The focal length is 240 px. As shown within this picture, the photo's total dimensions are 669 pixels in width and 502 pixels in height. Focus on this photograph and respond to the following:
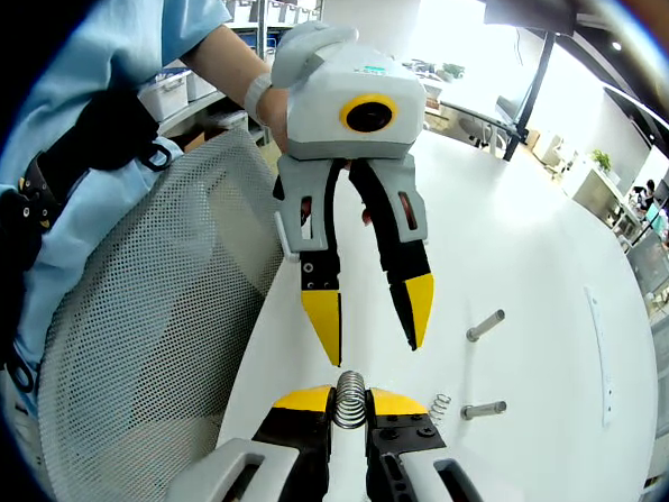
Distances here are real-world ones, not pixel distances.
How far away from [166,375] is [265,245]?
7.89 inches

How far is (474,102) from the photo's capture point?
2.254 ft

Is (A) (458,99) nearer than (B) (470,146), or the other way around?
(B) (470,146)

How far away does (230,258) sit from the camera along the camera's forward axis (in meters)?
0.261

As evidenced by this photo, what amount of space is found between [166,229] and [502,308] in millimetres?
400

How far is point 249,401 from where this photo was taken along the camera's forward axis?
0.179m

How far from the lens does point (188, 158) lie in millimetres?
194

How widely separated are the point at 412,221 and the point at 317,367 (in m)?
0.157

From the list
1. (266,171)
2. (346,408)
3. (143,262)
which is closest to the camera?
(346,408)

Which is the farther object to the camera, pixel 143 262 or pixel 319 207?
pixel 143 262

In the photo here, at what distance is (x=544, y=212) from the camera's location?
41.9 centimetres

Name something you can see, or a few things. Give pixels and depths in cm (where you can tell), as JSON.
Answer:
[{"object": "spring", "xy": [350, 398], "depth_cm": 9.5}, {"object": "grey mesh chair", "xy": [144, 358]}]

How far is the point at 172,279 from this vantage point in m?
0.192

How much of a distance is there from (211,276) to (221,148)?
140 millimetres

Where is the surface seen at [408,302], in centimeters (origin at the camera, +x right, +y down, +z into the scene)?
(4.4, 3.1, 13.7)

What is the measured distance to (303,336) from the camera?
22.4 centimetres

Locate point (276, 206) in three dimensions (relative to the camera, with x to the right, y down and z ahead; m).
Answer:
(-0.075, -0.059, 0.302)

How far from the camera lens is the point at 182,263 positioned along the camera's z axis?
8.01 inches
